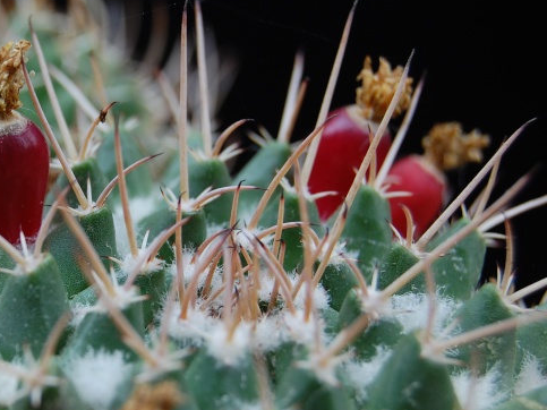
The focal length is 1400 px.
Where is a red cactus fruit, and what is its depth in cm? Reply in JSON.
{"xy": [7, 154], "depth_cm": 10.9}
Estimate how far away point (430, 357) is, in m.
0.096
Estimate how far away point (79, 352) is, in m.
0.098
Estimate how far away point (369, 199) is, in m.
0.115
